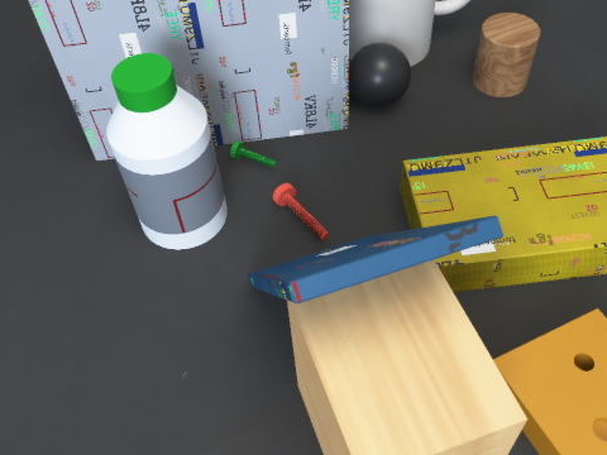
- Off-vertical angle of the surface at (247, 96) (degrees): 0 deg
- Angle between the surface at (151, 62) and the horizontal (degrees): 0 deg
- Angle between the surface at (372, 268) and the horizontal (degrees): 37 deg
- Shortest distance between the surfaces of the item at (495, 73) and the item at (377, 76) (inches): 2 in
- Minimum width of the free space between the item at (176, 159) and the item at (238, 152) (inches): 1 in
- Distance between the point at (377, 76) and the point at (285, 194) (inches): 4 in
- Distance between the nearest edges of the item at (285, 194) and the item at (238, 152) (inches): 1 in
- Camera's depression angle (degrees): 52 deg
